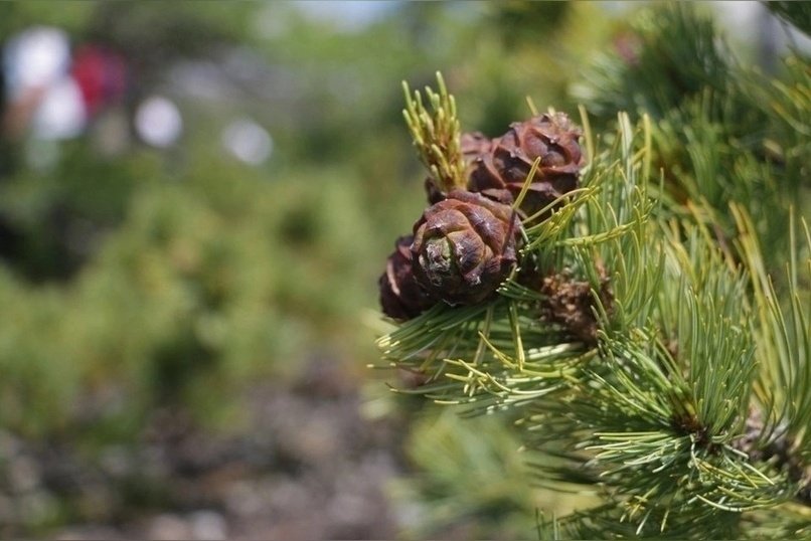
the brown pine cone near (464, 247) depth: 498mm
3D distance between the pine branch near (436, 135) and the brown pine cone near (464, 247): 48mm
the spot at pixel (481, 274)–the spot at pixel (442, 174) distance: 46mm
